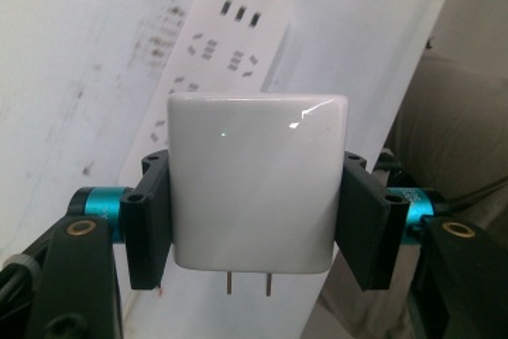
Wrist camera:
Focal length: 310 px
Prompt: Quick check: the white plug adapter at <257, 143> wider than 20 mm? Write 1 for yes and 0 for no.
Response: 1

